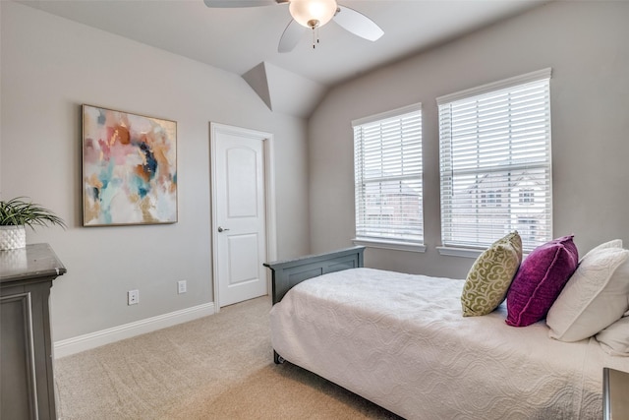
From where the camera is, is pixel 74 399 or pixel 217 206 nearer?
pixel 74 399

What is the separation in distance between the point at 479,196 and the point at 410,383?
2.01 metres

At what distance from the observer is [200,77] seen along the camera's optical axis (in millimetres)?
3250

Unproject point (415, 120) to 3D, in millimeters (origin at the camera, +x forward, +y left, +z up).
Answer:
(3268, -1088, 966)

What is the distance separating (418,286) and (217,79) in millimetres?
2985

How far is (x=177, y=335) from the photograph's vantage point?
9.14 ft

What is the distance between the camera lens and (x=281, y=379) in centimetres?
204

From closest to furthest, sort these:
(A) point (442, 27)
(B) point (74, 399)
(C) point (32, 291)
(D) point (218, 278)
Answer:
(C) point (32, 291), (B) point (74, 399), (A) point (442, 27), (D) point (218, 278)

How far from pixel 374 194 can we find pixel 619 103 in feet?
7.18

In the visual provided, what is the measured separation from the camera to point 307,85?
12.7ft

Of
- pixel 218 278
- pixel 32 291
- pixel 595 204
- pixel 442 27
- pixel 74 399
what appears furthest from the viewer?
pixel 218 278

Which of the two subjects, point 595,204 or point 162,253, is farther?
point 162,253

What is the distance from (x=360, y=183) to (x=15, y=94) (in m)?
3.27

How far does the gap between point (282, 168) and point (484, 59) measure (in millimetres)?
2536

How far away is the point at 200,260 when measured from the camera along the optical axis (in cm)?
329

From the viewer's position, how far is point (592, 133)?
2273mm

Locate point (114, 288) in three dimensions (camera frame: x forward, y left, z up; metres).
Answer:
(2.71, 1.79, -0.70)

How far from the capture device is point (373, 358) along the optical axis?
1.61 metres

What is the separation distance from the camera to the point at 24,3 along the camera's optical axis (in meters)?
2.27

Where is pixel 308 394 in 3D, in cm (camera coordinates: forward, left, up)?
(187, 4, -114)

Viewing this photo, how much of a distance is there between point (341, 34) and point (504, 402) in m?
2.92

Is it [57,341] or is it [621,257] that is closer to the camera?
[621,257]

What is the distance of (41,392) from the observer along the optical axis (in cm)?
104
